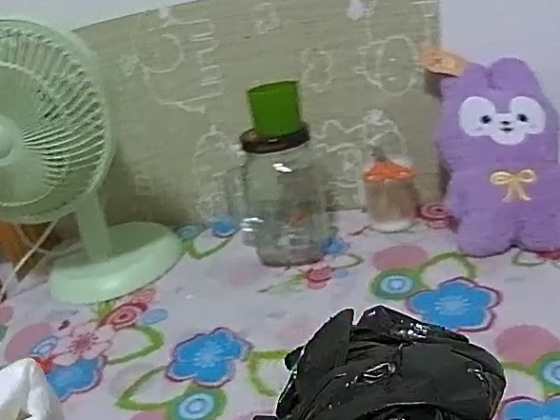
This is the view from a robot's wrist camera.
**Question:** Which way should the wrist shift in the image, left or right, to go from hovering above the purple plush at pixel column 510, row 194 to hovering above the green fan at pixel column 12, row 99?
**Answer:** left

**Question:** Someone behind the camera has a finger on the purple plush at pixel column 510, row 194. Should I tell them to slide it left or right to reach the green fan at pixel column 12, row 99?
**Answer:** left

